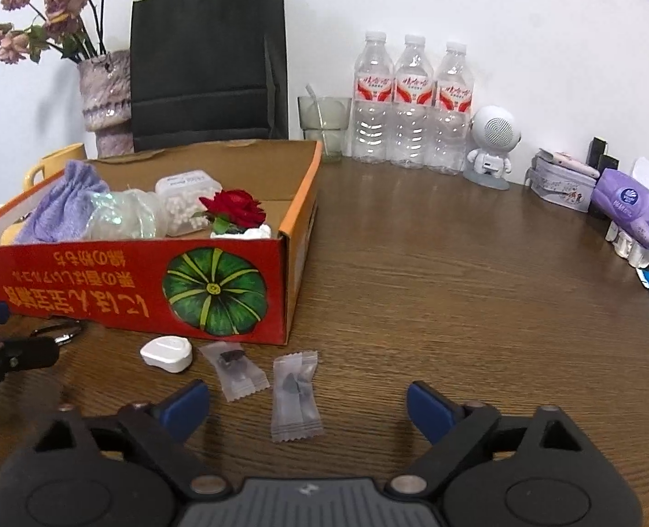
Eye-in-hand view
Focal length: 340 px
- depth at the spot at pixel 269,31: 40.5 cm
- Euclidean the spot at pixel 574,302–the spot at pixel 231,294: 28.1 cm
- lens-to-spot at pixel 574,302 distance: 24.3 cm
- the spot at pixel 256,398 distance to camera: 16.0 cm
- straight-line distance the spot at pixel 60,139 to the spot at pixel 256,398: 90.6 cm
